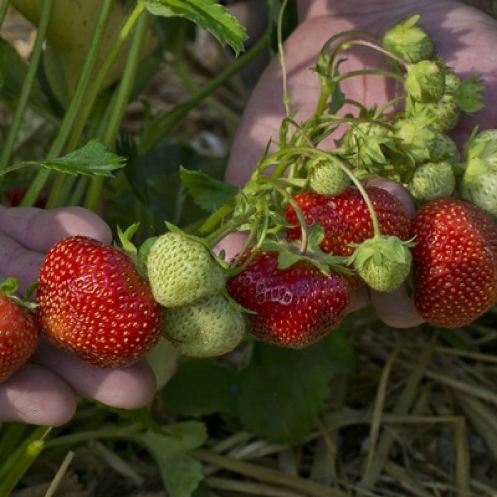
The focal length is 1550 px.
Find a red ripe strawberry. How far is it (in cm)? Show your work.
Position in the image: (97, 303)
Endpoints: (51, 249), (141, 356)
Span in pixels = √((141 − 51)² + (356 − 249)²) = 140 px
Physical span ≈ 4.6 cm
Depth = focal length × physical span / span in pixels = 1550 × 4.6 / 140 = 50.9 cm
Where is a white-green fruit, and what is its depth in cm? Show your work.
Position in the image: (205, 328)
Endpoints: (164, 330), (245, 325)
Span in pixels = √((245 − 164)² + (330 − 325)²) = 81 px
Physical span ≈ 2.6 cm
Depth = focal length × physical span / span in pixels = 1550 × 2.6 / 81 = 49.8 cm
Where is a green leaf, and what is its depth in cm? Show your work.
Position in the image: (290, 386)
Endpoints: (244, 425), (346, 337)
Span in pixels = √((346 − 244)² + (425 − 337)²) = 135 px
Physical span ≈ 6.0 cm
Depth = focal length × physical span / span in pixels = 1550 × 6.0 / 135 = 68.9 cm
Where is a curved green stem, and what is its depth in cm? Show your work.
Position in the image: (326, 158)
Endpoints: (278, 150), (378, 224)
Span in pixels = √((378 − 278)² + (224 − 150)²) = 124 px
Physical span ≈ 4.2 cm
Depth = focal length × physical span / span in pixels = 1550 × 4.2 / 124 = 52.5 cm
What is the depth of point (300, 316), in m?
0.53
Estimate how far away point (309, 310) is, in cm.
52.6
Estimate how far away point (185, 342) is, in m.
0.51
